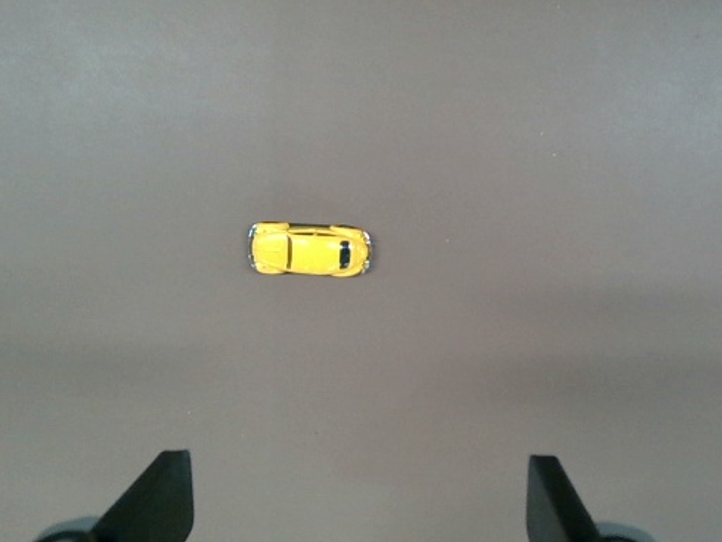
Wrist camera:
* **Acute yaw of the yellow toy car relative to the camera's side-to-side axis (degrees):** 1°
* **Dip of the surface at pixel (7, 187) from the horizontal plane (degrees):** 0°
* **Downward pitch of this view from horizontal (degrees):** 79°
